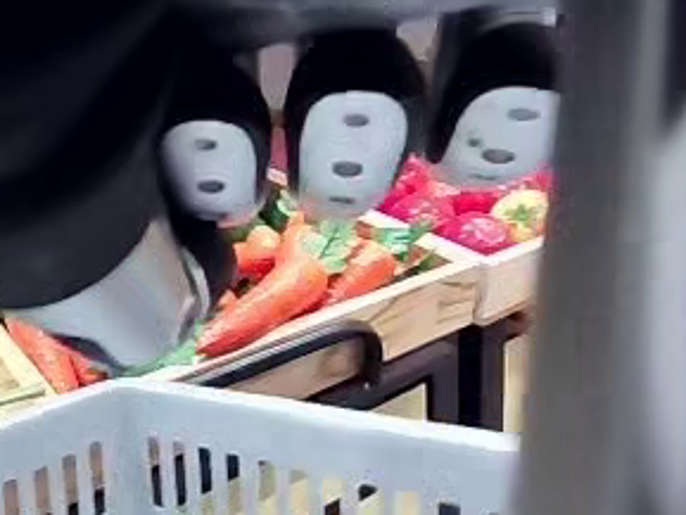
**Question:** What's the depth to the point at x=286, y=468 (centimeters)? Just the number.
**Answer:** 27.0

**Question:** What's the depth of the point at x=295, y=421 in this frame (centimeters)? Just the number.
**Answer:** 26.8

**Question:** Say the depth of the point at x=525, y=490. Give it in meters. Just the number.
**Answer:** 0.054

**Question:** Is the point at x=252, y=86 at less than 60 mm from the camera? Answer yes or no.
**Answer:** no

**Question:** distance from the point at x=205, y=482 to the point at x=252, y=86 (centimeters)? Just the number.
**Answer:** 22.0

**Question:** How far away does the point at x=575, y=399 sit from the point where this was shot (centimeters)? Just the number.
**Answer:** 5.4

